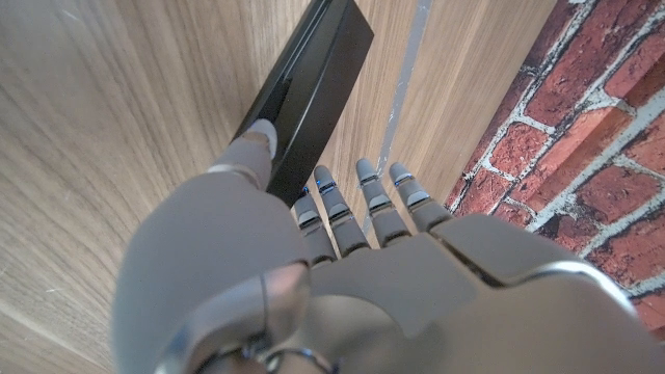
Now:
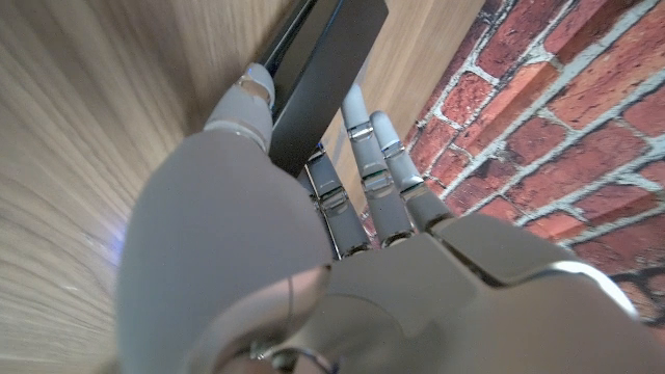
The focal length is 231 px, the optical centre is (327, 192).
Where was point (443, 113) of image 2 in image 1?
[492, 165]
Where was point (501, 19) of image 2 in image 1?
[547, 70]
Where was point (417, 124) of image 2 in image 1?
[464, 176]
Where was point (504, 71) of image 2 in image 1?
[559, 119]
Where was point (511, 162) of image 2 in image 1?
[588, 219]
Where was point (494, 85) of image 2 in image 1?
[549, 134]
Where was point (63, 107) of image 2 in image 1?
[152, 134]
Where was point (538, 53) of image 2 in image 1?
[599, 98]
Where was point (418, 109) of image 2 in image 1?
[463, 161]
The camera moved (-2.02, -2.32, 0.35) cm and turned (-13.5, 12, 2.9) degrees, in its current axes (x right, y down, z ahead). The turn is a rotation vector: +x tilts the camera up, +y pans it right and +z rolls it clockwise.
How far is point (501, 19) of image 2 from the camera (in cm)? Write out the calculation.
In image 1: (547, 70)
Lens distortion: small, but non-square pixels can throw off triangulation
Depth ≈ 35.4 cm
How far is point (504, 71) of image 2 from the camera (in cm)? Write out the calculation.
In image 1: (559, 119)
Lens distortion: small, but non-square pixels can throw off triangulation
Depth ≈ 38.1 cm
